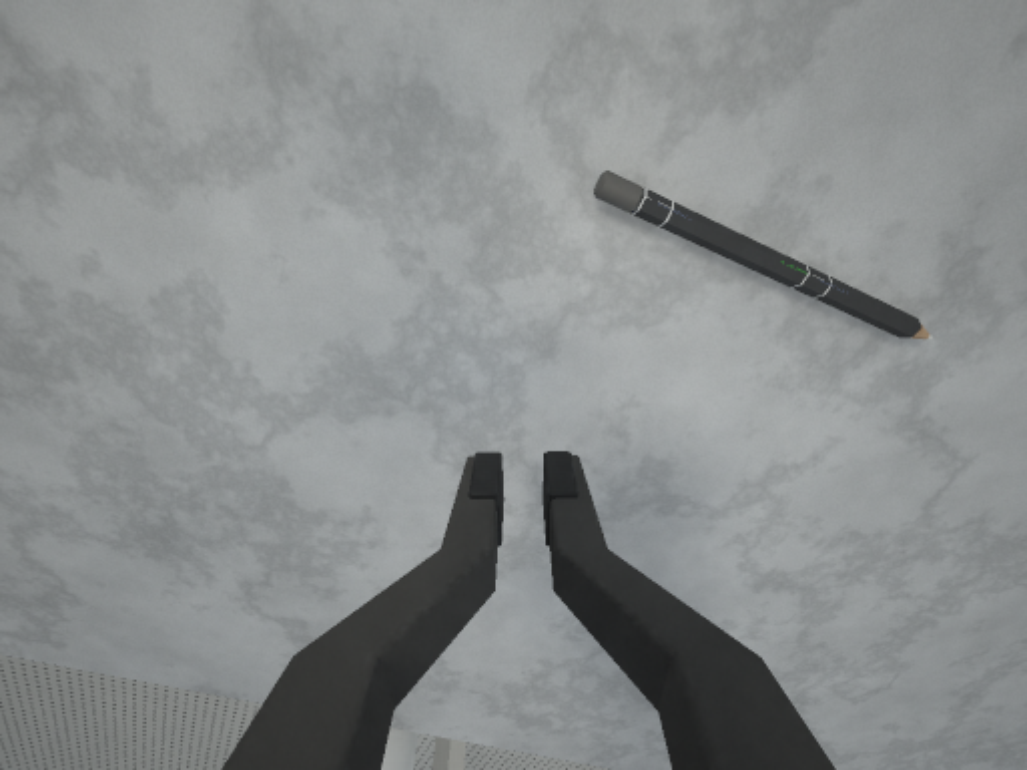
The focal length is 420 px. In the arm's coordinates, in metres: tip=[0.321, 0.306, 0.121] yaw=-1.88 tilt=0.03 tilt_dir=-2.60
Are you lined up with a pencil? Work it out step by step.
Pencil: pixel (755, 255)
Spot straight below the gripper: (518, 377)
Gap right in the picture ≈ 0.076 m
Gap up in the picture ≈ 0.046 m
Picture right, in the arm's axes = (cos(yaw), sin(yaw)) = (cos(-1.88), sin(-1.88)) = (-0.304, -0.953)
Picture up, in the arm's axes = (-sin(yaw), cos(yaw)) = (0.953, -0.304)
Move = gap right · picture right + gap up · picture up = 0.076 · (-0.304, -0.953) + 0.046 · (0.953, -0.304) = (0.021, -0.086) m
Target = tip + move = (0.321, 0.306) + (0.021, -0.086) = (0.342, 0.220) m
Length of the move = √(0.021² + (-0.086)²) = 0.089 m
Lined up (within 0.02 m)? 0.089 ≥ 0.02, so no
